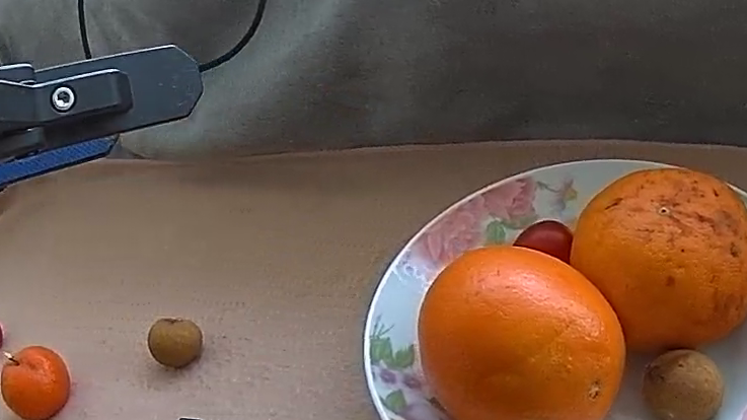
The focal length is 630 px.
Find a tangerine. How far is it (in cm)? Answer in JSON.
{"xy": [521, 345], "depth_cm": 17.9}
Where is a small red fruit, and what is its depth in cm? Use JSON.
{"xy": [554, 231], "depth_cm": 25.3}
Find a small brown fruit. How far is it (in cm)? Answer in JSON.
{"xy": [678, 382], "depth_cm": 19.4}
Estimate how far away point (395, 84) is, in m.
0.320
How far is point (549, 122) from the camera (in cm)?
32.2
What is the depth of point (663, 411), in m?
0.198
